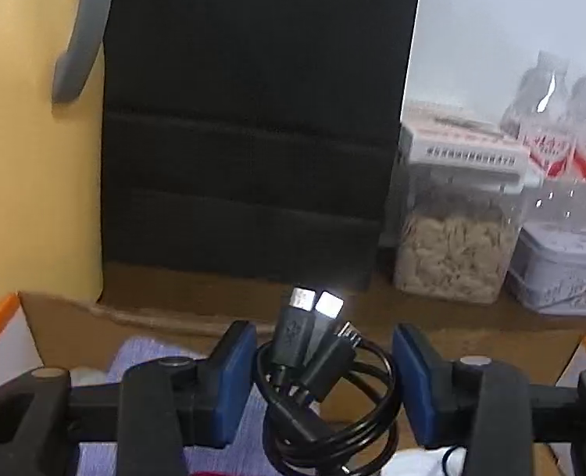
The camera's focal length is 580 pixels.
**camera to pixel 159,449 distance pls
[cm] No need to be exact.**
approx. 8 cm

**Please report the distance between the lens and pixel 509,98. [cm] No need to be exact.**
approx. 56 cm

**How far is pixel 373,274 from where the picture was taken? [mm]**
approx. 524 mm

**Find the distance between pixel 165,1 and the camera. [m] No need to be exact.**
approx. 0.43 m

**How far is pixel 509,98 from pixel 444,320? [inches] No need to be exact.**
approx. 10 in

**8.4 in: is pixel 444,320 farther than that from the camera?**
yes

